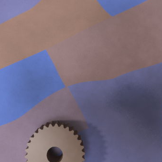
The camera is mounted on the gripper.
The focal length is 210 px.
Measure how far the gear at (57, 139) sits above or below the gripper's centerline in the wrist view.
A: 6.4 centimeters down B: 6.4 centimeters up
A
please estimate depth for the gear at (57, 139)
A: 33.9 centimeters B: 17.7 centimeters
B
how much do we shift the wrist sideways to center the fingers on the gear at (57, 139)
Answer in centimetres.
1.5 centimeters to the left
